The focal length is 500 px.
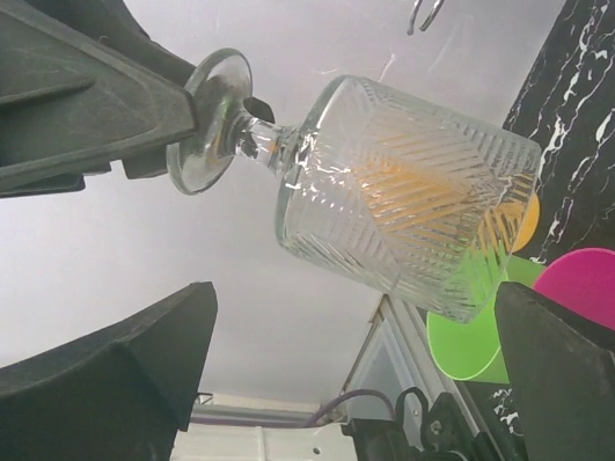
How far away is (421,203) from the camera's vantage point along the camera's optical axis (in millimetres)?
144

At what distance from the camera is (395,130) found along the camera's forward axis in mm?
150

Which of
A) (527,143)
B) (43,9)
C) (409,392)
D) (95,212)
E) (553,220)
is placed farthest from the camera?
(95,212)

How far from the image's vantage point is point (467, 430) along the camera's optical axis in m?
0.52

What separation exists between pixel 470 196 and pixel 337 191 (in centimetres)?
3.9

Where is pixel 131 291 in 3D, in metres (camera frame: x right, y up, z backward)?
(-0.235, -0.082, -0.707)

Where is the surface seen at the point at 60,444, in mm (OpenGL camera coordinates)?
(-36, -31, -77)

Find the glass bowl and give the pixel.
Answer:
(409, 211)

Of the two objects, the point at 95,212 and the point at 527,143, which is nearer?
the point at 527,143

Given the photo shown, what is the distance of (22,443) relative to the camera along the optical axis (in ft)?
0.23

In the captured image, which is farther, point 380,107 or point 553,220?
point 553,220

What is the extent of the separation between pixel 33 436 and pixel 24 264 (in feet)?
2.21

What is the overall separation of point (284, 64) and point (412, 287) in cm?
47.9

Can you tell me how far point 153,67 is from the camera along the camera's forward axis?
0.23 meters

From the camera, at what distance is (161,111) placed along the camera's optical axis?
0.16m

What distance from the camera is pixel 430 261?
5.71 inches

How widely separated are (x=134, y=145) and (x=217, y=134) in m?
0.03

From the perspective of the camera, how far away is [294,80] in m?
0.59
